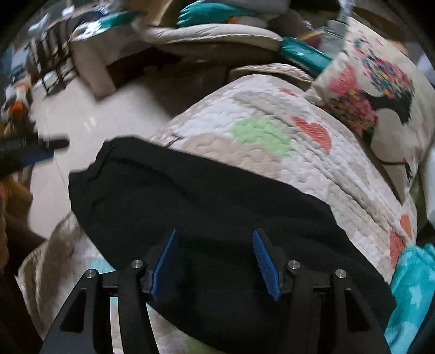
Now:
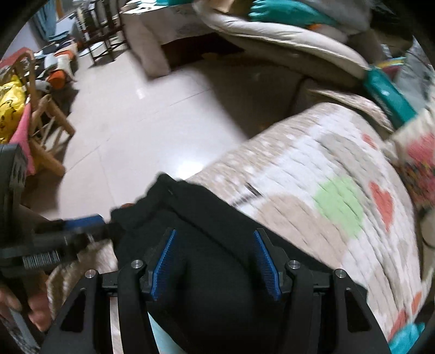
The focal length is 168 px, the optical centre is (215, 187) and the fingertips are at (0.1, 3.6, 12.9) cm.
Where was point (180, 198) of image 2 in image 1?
[122, 148]
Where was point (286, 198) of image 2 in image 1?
[204, 135]
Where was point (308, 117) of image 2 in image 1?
[225, 87]
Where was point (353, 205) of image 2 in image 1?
[276, 133]
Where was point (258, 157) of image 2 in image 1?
[181, 119]
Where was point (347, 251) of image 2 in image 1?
[283, 169]
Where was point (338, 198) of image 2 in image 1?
[256, 129]
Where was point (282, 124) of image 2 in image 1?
[203, 97]
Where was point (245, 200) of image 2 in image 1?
[172, 143]
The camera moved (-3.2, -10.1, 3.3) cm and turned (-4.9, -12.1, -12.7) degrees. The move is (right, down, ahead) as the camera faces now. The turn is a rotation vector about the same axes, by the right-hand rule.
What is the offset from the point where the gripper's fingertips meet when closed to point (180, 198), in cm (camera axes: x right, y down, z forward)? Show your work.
In image 1: (122, 148)
Lens distortion: too large to triangulate
Estimated depth ≈ 17.1 cm
Right of the camera = (x - centre x) * depth / focal length = (180 - 215) * 17.1 / 168 = -3.6 cm
Down from the camera = (y - centre y) * depth / focal length = (198 - 187) * 17.1 / 168 = 1.1 cm
From the fingertips = (right, down, depth) - fingertips = (-3.6, 1.1, 17.1) - (0.1, 3.6, 12.9) = (-3.7, -2.5, 4.2) cm
Between the fingers? no
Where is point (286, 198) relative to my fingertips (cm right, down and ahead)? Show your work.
In image 1: (204, 135)
Lens distortion: small
With the camera's turn undone = (204, 135) rotated by (4.9, 12.1, 12.7) degrees = (254, 121)
Disparity in y = 121 - 198 = -77 px
Pixels from centre = 121 - 187 = -66 px
Depth = (focal length * move down - pixels from centre * move ahead) / disparity = (168 * (-10.1) - (-66) * 3.3) / (-77) = (-1696.8 - (-217.8)) / (-77) = -1479 / (-77) = 19.2 cm
Right of the camera ≈ 8.8 cm
Down from the camera ≈ 1.3 cm
From the fingertips = (right, down, depth) - fingertips = (8.8, 1.3, 19.2) - (0.1, 3.6, 12.9) = (8.7, -2.3, 6.3) cm
Between the fingers? no
